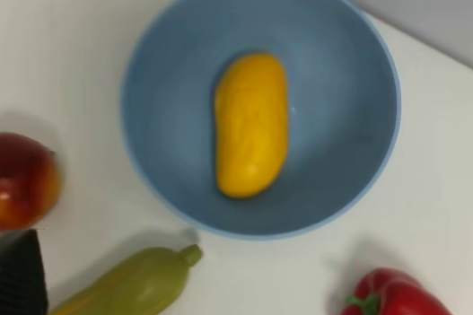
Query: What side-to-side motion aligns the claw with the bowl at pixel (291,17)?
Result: 2.4 centimeters right
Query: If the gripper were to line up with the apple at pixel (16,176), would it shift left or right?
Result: left
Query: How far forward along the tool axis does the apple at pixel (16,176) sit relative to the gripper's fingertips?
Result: 24.6 centimeters
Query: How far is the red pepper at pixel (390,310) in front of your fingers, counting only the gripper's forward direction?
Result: 18.2 centimeters
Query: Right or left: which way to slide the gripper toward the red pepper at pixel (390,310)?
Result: right
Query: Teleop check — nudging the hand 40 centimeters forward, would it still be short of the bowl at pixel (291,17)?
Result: no
